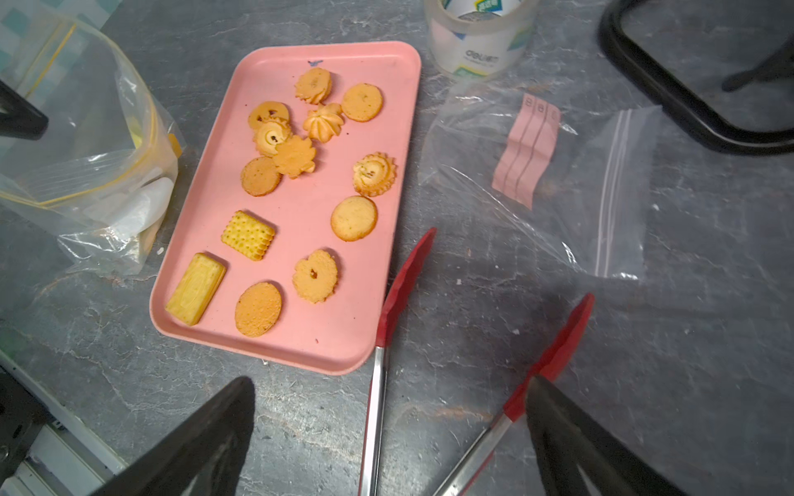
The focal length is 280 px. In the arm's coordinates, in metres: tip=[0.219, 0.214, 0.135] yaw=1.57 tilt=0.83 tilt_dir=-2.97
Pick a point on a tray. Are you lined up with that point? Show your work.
Tray: pixel (400, 129)
Spot straight below the gripper: (422, 373)
Gap right in the image ≈ -0.014 m
Gap up in the image ≈ 0.204 m
Image right, in the arm's axes = (cos(yaw), sin(yaw)) = (cos(1.57), sin(1.57)) = (0.001, 1.000)
Image up, in the arm's axes = (-sin(yaw), cos(yaw)) = (-1.000, 0.001)
Move = gap right * image right + gap up * image up = -0.014 * (0.001, 1.000) + 0.204 * (-1.000, 0.001) = (-0.204, -0.014) m
Goal = tip + move = (0.219, 0.214) + (-0.204, -0.014) = (0.015, 0.200) m
Length of the move = sqrt((-0.204)^2 + (-0.014)^2) = 0.204 m
Lined up (within 0.02 m)? 0.204 >= 0.02, so no
